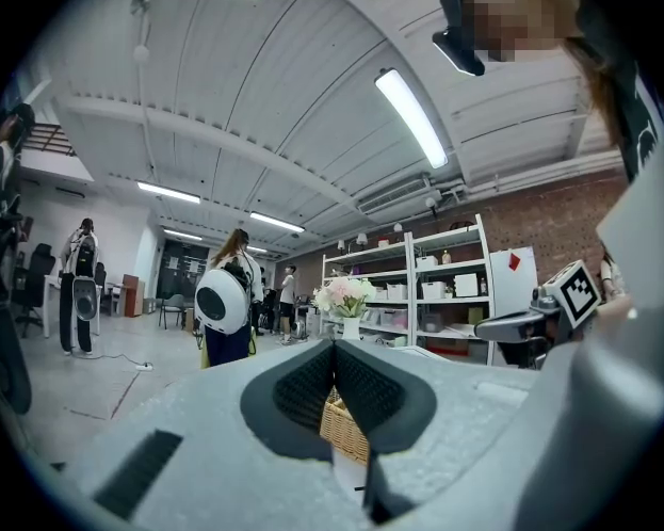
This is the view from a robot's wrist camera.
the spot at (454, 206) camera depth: 2.29 m
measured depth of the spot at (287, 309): 3.09 m
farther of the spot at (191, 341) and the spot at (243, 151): The spot at (191, 341)
